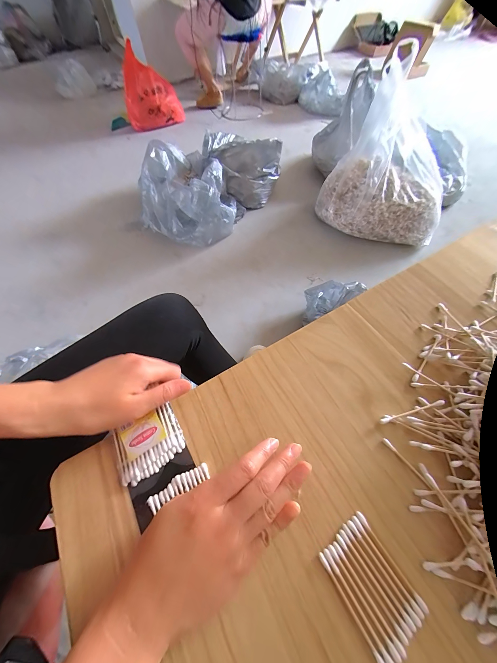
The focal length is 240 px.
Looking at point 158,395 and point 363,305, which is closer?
point 158,395

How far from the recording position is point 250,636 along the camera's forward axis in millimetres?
176

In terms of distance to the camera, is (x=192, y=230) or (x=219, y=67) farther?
(x=219, y=67)

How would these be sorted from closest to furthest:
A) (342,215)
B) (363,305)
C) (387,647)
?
(387,647) → (363,305) → (342,215)

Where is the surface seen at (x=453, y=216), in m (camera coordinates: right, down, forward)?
(1.044, -0.584, 1.206)

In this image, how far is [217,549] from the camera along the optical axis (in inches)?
6.68

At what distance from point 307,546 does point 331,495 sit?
44 millimetres

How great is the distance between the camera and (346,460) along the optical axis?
0.229 m

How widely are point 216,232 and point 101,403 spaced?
3.587 feet

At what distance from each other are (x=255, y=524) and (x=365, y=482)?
0.109m

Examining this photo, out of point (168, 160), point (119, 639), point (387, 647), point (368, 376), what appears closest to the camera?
point (119, 639)

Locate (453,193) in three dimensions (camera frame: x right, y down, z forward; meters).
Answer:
(0.929, -0.626, 1.075)

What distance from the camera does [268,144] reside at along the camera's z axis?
116.6 centimetres

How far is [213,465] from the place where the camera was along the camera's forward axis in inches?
9.10

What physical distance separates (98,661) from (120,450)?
12.7 centimetres

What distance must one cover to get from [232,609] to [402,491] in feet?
0.557

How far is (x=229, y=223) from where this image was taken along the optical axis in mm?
1153

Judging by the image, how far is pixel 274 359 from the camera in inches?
11.11

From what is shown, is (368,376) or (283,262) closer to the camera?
(368,376)

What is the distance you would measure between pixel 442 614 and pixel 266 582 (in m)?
0.130

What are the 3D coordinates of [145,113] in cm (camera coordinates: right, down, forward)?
(-71.3, -149.9, 163.2)

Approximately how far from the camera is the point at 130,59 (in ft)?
5.059

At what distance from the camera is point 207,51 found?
1714 millimetres
